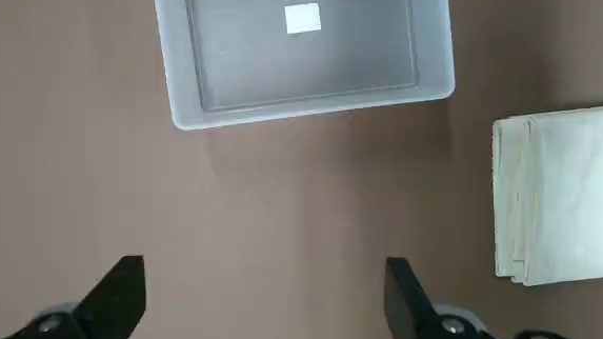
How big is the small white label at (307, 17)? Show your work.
Actual span: about 4.4 cm
Edges: (286, 19), (319, 16)
Span in the image = sqrt((319 - 286)^2 + (19 - 16)^2) = 33 px
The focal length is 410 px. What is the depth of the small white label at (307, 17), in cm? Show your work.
Distance from the camera = focal length * actual span / span in the image = 410 * 4.4 / 33 = 54.7 cm
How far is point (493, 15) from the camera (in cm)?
54.9
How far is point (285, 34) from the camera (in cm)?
55.6
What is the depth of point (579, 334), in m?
0.594
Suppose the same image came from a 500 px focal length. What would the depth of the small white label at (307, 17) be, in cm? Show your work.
Distance from the camera = focal length * actual span / span in the image = 500 * 4.4 / 33 = 66.7 cm
